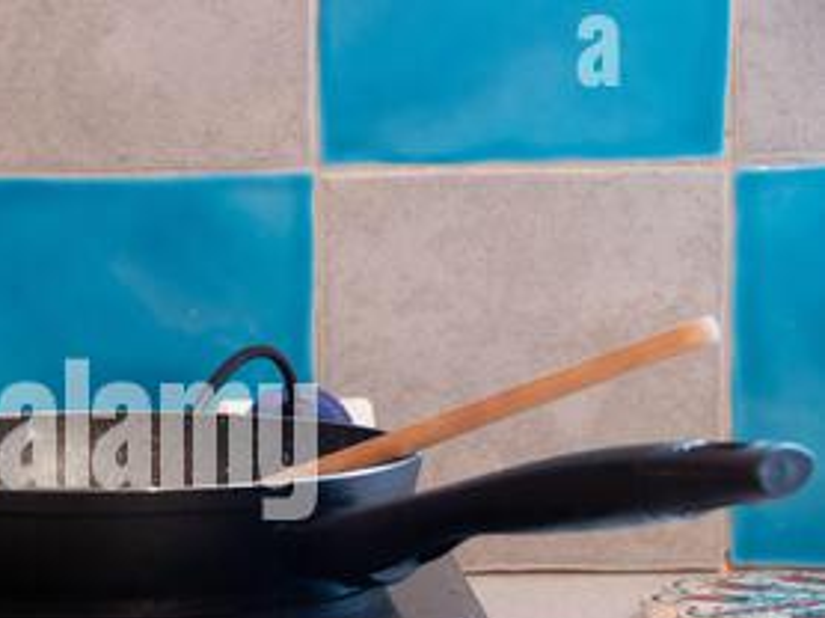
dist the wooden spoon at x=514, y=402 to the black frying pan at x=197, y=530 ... 5.4 in
